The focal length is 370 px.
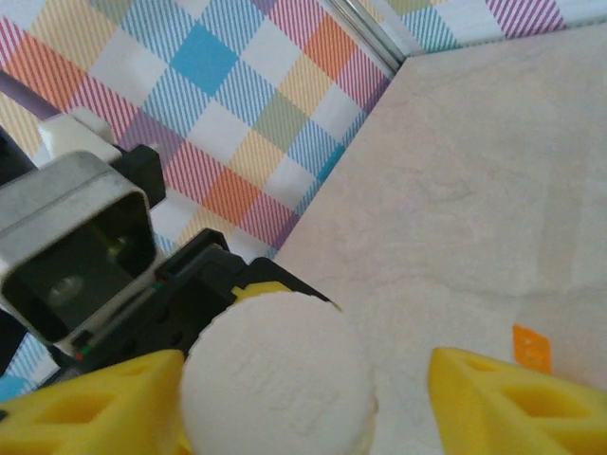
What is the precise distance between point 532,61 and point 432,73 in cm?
18.5

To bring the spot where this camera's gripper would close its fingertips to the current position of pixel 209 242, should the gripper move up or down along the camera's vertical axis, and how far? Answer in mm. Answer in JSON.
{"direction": "up", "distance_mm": 29}

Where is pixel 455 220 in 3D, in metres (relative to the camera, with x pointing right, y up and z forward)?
(0.187, 0.010, 0.445)

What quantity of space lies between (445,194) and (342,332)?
0.436 meters

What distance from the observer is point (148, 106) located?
0.631 m

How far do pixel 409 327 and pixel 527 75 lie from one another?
0.355 m

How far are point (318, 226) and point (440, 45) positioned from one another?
0.391 metres

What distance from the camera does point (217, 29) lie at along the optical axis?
64.1 centimetres

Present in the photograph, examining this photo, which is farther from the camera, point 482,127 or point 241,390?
point 482,127

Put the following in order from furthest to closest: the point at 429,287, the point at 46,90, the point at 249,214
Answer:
the point at 249,214 > the point at 46,90 > the point at 429,287

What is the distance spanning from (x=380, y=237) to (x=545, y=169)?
0.215 meters

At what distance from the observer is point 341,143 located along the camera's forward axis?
0.804 metres

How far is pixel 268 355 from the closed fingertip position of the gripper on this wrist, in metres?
0.016

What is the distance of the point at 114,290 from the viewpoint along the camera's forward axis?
0.122m

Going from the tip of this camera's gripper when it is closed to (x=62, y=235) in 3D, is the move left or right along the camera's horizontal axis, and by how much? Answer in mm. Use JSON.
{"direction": "left", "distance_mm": 58}

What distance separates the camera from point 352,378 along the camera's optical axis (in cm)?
7.8

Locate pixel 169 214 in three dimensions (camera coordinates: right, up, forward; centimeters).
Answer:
(-24.3, 2.6, 69.7)

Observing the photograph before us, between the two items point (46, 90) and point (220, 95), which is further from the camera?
point (220, 95)

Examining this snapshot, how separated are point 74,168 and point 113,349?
0.239 feet

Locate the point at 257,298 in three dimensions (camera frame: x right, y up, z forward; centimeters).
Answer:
(-1.0, -1.6, 8.9)

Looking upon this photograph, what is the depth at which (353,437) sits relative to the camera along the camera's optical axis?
73mm

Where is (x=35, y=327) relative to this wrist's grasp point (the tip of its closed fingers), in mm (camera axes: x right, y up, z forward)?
(-74, 8, 8)

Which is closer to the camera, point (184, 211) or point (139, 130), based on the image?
point (139, 130)

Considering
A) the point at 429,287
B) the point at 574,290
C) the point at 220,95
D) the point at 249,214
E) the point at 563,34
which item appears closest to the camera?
the point at 574,290

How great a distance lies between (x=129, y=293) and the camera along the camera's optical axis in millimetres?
147

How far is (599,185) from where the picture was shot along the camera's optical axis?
0.340m

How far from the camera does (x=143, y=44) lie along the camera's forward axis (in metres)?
0.601
